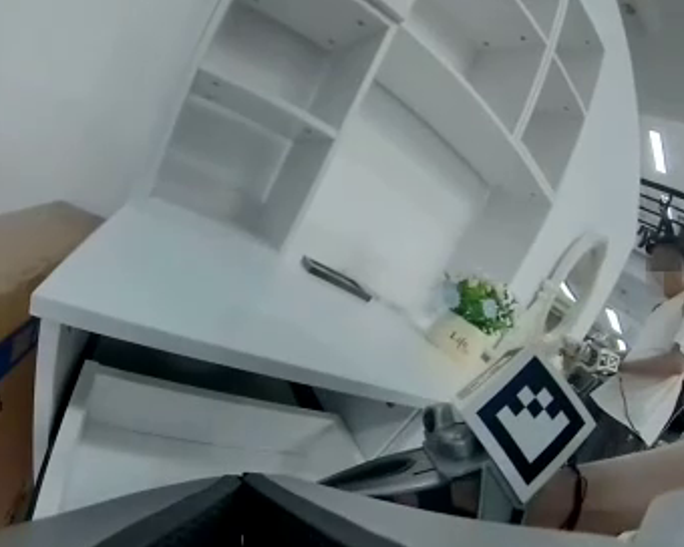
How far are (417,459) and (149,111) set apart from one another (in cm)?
77.6

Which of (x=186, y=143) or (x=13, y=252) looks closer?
(x=13, y=252)

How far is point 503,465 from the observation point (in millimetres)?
141

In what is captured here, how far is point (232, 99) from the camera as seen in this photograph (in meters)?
0.530

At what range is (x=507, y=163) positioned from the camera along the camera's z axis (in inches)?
34.04

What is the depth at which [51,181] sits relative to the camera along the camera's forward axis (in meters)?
0.486

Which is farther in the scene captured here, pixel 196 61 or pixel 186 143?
pixel 186 143

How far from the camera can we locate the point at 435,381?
398 mm

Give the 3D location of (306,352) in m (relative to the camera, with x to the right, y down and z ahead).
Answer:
(-0.028, 0.067, 0.252)

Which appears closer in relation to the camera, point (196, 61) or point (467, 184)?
point (196, 61)

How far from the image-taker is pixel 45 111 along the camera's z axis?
1.429ft

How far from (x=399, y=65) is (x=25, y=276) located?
2.644 ft

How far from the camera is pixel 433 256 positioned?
110.5 cm

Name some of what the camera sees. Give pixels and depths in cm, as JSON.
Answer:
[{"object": "drawer", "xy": [184, 425], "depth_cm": 28.6}]

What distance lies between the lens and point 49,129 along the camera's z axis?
0.452 meters

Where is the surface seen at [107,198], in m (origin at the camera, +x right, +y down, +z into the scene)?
(-0.527, -0.200, 0.568)

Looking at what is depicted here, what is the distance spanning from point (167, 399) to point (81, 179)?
0.605m

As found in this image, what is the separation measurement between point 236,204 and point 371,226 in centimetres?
40.5
